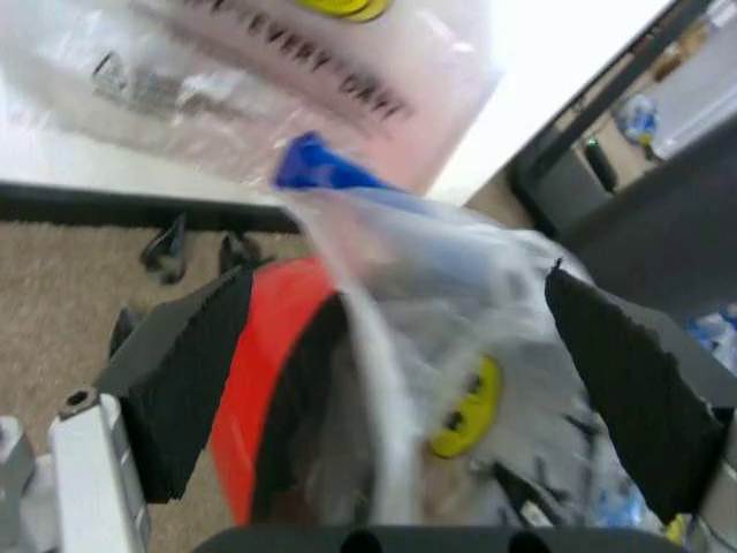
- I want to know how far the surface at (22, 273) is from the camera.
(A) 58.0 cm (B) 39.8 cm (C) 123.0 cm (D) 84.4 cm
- (B) 39.8 cm
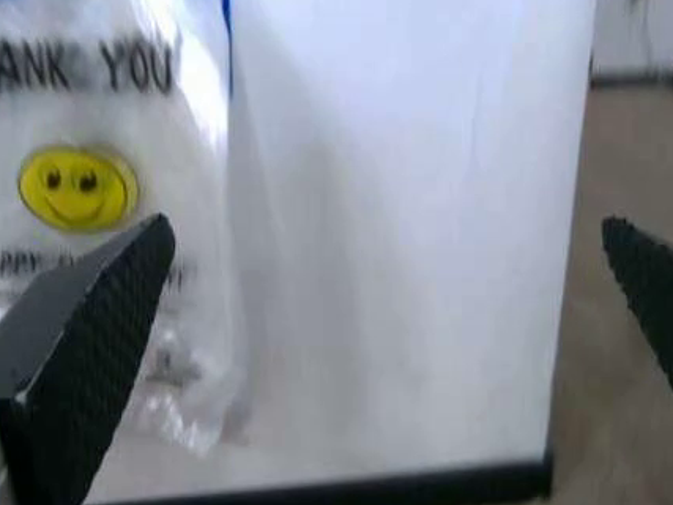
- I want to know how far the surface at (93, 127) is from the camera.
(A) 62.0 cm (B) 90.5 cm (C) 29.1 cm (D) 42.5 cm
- (D) 42.5 cm
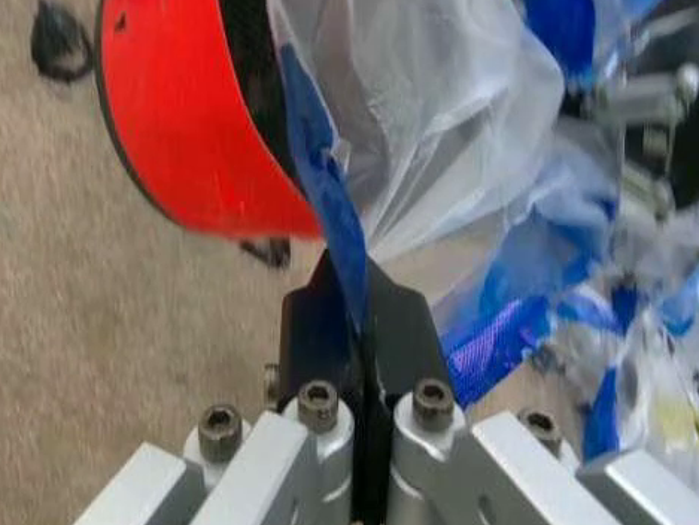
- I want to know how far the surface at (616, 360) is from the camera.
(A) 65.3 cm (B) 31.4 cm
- (A) 65.3 cm
